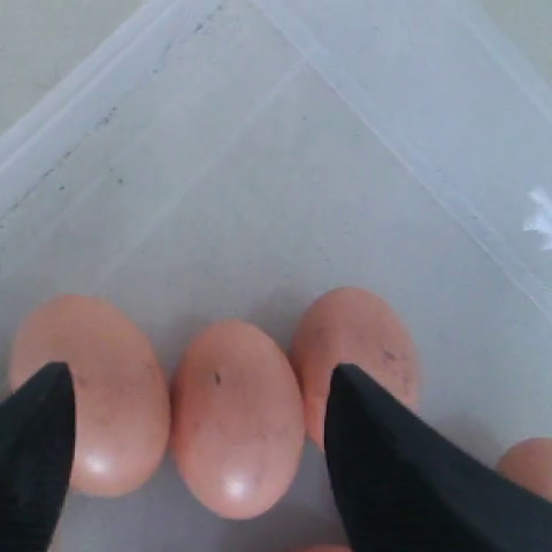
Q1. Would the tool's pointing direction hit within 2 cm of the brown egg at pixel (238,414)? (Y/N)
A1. N

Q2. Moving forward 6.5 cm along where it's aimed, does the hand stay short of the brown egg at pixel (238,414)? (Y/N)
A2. N

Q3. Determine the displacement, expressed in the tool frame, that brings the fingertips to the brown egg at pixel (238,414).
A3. right by 1.0 cm, down by 2.9 cm, forward by 3.5 cm

